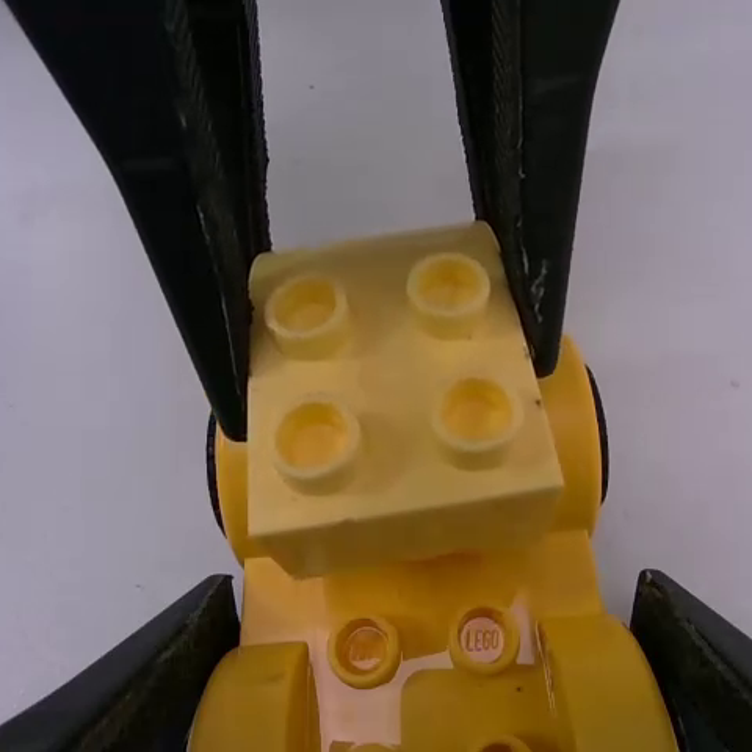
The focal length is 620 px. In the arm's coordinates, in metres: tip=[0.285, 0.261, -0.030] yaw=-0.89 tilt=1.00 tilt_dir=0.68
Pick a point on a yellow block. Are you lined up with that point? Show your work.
Yellow block: pixel (403, 445)
Where the gripper would land if it went straight down: (438, 608)
Gap right in the image: about -0.003 m
Gap up in the image: about 0.012 m
Image right, in the arm's axes = (cos(yaw), sin(yaw)) = (cos(-0.89), sin(-0.89)) = (0.629, -0.777)
Image up, in the arm's axes = (-sin(yaw), cos(yaw)) = (0.777, 0.629)
Move = gap right * image right + gap up * image up = -0.003 * (0.629, -0.777) + 0.012 * (0.777, 0.629) = (0.007, 0.010) m
Goal = tip + move = (0.285, 0.261) + (0.007, 0.010) = (0.292, 0.271) m
Distance to move = sqrt(0.007^2 + 0.010^2) = 0.012 m
Lined up (within 0.02 m)? 0.012 < 0.02, so yes
